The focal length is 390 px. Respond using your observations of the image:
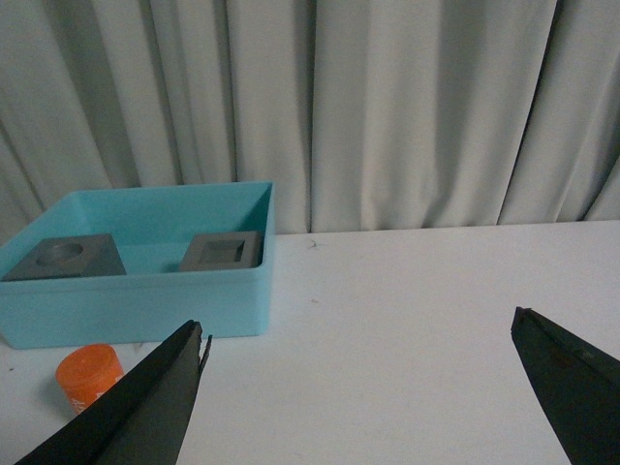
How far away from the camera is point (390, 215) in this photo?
0.651 meters

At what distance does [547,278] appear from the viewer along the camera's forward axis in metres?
0.532

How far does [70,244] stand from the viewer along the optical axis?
48.3 cm

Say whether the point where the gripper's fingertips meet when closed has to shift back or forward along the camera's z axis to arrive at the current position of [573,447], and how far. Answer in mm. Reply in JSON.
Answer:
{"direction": "back", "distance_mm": 19}

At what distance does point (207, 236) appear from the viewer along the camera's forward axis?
1.606 feet

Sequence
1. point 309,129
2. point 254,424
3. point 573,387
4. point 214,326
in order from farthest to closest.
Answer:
1. point 309,129
2. point 214,326
3. point 254,424
4. point 573,387

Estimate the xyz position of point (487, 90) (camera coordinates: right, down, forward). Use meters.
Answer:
(0.246, -0.204, 0.532)

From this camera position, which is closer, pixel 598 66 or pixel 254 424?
pixel 254 424

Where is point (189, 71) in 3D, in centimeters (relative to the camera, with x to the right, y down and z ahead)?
(-15.6, -21.4, 49.4)

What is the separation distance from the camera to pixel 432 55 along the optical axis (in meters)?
0.517

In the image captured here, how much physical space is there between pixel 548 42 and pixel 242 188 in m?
0.468

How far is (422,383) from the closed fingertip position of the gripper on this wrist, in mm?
337

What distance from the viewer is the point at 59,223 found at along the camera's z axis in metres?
0.546

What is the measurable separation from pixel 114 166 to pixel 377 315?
1.495 feet

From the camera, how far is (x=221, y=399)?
0.383 m

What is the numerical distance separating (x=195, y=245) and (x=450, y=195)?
41.0 centimetres

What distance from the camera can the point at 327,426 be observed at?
356 mm

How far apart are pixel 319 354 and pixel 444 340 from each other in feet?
0.476

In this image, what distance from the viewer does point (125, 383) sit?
75 mm

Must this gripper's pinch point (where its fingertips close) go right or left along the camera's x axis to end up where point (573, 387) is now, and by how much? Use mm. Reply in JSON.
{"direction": "right", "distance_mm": 47}

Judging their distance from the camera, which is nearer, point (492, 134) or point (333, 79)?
point (333, 79)

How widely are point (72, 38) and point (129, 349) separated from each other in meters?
0.410

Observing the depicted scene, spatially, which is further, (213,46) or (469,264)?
(469,264)

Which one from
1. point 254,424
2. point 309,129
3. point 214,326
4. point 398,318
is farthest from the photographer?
point 309,129

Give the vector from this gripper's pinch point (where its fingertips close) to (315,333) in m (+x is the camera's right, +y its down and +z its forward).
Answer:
(-0.002, 0.092, 0.357)

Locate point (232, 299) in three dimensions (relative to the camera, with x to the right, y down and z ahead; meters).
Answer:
(-0.084, 0.067, 0.414)

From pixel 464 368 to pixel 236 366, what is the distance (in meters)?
0.244
